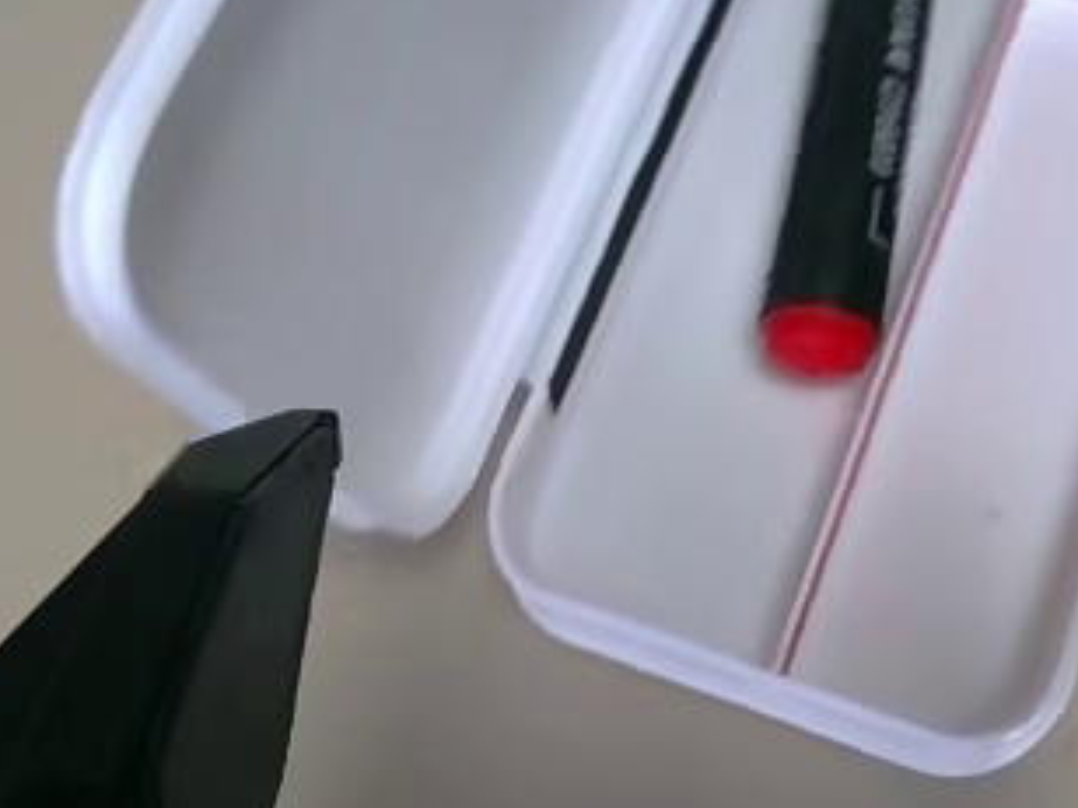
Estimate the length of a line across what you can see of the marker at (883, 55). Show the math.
Physical size ≈ 1.7 cm
Edges: (820, 46), (923, 62)
Size in pixels = √((923 - 820)² + (62 - 46)²) = 104 px
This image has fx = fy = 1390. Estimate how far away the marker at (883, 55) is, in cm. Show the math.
Distance = focal length × physical size / size in pixels = 1390 × 1.7 / 104 = 22.7 cm
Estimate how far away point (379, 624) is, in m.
0.209
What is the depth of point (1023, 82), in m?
0.226
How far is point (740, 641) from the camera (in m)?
0.198
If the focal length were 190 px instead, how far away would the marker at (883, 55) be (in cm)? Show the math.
Distance = focal length × physical size / size in pixels = 190 × 1.7 / 104 = 3.1 cm
